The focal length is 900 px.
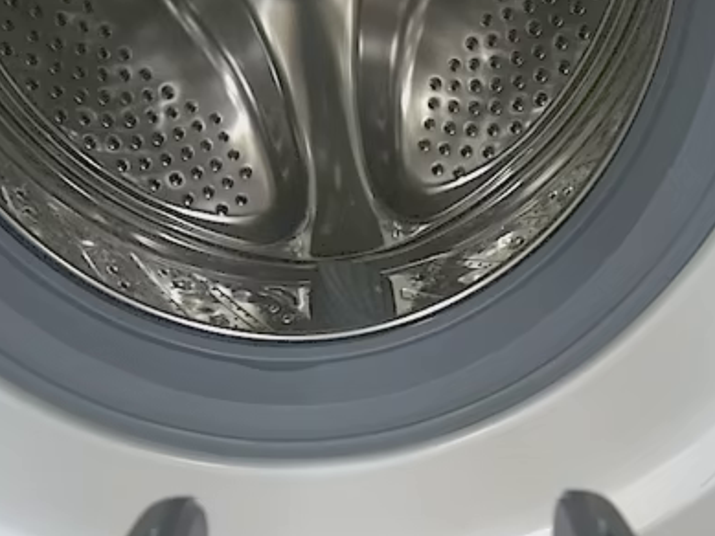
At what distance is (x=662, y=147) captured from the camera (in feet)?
1.088

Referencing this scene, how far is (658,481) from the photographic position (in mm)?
382

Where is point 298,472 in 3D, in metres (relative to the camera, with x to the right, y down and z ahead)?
(-0.026, 0.092, 0.395)

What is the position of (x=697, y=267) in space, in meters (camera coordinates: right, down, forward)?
(0.132, 0.000, 0.345)

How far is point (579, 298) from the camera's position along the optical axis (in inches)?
14.15

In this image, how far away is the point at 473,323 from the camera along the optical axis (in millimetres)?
374

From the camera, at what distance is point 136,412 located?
0.367 meters

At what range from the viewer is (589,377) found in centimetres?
36.9

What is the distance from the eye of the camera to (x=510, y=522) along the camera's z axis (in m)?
0.403

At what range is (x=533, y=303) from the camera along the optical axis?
367 mm

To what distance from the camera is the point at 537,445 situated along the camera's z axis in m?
0.385

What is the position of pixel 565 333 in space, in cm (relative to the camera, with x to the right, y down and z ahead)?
(8.5, 2.7, 36.3)
